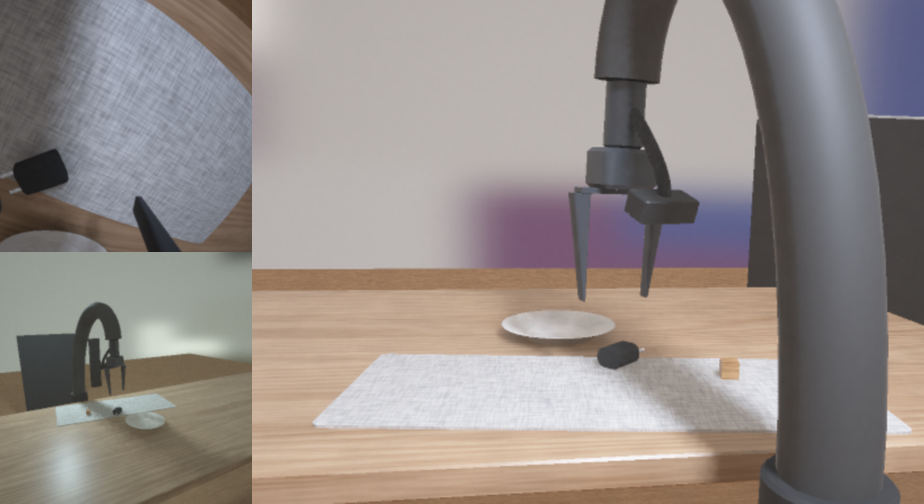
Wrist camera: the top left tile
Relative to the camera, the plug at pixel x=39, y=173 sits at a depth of 16.1 cm.
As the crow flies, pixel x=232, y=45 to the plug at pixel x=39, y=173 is 23.5 cm.
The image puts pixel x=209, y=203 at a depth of 26.5 cm.
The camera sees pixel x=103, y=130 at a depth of 19.0 cm.
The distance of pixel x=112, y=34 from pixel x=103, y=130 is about 8.4 cm.
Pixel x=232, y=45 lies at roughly 20.6 cm from the camera.
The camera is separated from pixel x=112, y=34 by 16.6 cm.
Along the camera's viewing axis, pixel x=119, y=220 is 23.1 cm out.
